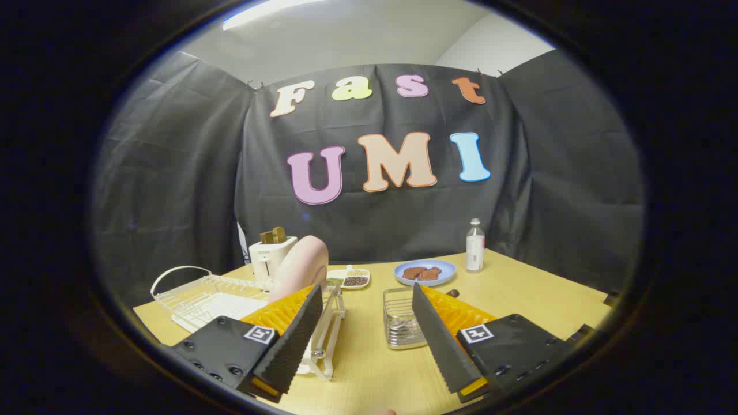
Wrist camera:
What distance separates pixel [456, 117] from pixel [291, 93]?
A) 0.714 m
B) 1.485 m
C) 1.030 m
C)
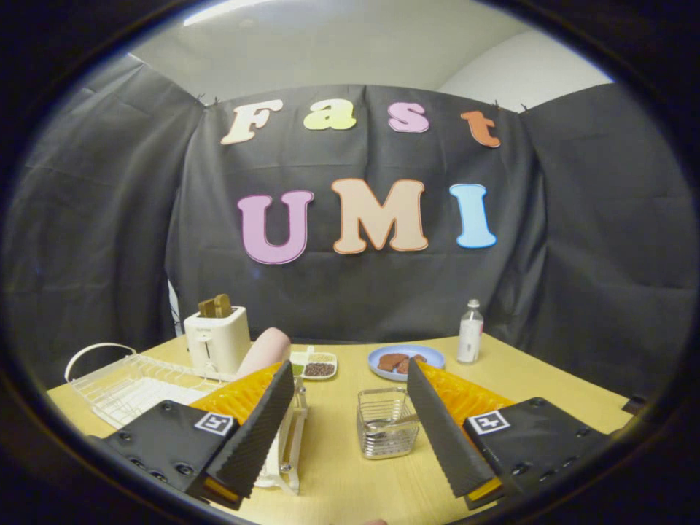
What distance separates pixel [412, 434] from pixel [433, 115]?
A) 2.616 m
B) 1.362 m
B)
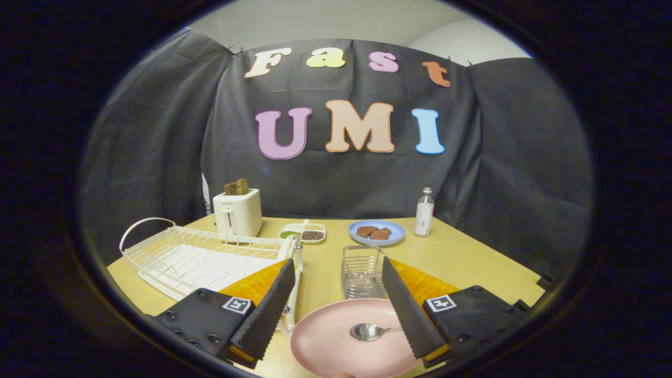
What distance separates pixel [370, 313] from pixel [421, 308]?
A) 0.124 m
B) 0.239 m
B)
